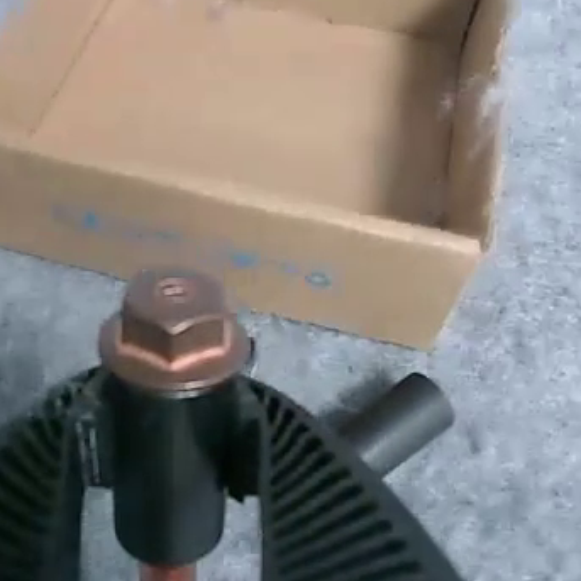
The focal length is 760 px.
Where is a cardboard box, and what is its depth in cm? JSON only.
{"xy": [236, 85], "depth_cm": 30.5}
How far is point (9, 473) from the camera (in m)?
0.10
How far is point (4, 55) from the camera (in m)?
0.25
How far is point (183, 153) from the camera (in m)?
0.28
